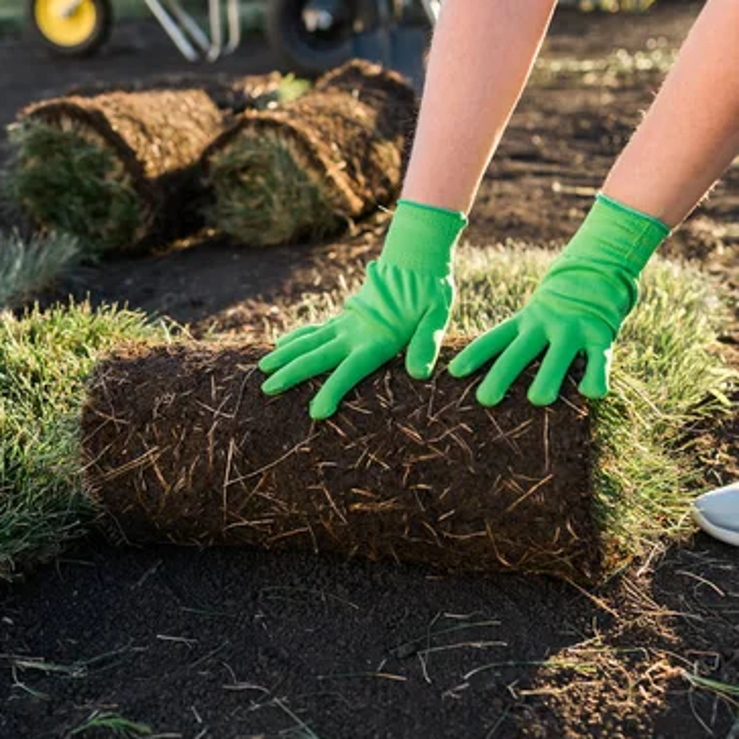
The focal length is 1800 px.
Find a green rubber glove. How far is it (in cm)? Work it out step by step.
Location: (571, 310)
Opposite edges: (489, 404), (650, 216)
Apparent span = √((650 - 489)² + (404 - 216)²) = 248 px
Actual span ≈ 18.0 cm
Distance = focal length · actual span / apparent span = 1800 · 18.0 / 248 = 130.6 cm
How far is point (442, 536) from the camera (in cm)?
132.0
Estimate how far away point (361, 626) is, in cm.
130.0
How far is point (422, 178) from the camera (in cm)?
133.7
